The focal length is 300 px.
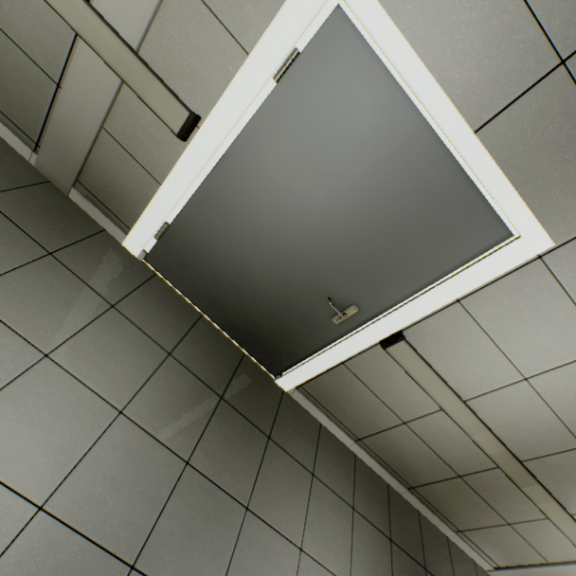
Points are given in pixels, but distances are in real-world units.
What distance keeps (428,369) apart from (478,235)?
3.41 ft

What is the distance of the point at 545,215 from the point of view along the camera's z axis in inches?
65.2

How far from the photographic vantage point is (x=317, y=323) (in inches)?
91.6

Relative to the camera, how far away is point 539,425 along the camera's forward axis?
92.1 inches

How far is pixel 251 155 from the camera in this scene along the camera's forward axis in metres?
1.83

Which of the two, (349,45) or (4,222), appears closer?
(349,45)

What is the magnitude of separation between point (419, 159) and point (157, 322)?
2007 mm

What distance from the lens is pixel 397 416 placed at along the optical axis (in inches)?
104

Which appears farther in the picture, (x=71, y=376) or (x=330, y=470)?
(x=330, y=470)

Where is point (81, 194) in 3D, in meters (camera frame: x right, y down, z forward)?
(-1.55, -0.70, 2.25)

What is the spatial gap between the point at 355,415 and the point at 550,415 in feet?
4.70

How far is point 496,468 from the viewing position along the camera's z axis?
266cm

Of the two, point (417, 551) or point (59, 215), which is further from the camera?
point (417, 551)

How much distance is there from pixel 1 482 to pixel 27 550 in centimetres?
29

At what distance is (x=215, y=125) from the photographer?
1.79 metres

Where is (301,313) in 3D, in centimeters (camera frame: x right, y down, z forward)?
(10, 19, 231)

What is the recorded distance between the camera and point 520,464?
250 cm

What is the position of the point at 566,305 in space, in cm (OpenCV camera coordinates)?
(169, 11, 186)

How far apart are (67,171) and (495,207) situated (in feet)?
9.24

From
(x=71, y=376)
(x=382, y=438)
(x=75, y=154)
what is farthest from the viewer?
(x=382, y=438)

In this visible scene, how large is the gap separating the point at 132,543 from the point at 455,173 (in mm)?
2478

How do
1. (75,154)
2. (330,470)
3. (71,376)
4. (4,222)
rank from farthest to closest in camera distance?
1. (330,470)
2. (75,154)
3. (4,222)
4. (71,376)

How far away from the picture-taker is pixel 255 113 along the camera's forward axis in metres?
1.72
